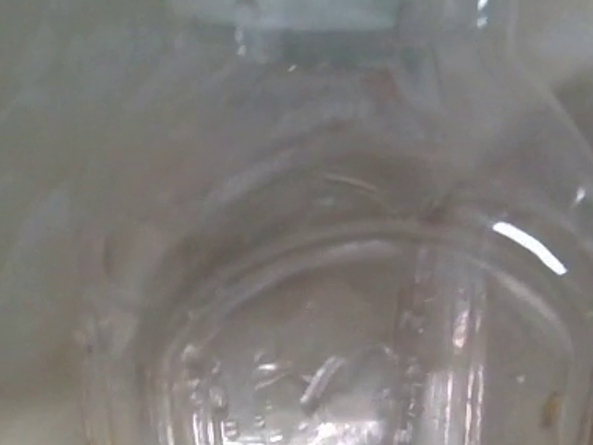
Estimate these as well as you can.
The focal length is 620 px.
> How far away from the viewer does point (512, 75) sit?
~10.8 centimetres
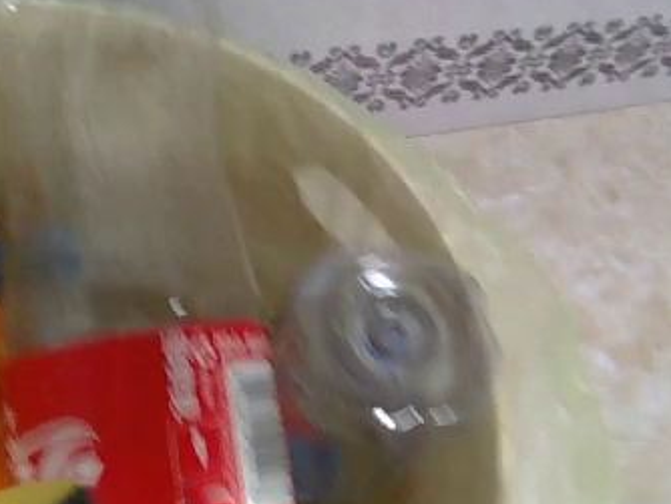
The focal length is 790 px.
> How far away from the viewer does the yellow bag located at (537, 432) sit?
~18.6 centimetres
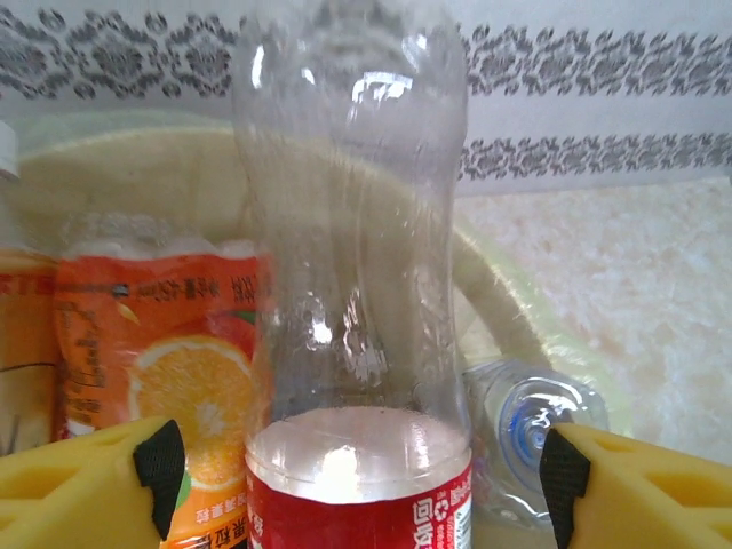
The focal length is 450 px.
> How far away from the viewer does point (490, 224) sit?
~56.8 centimetres
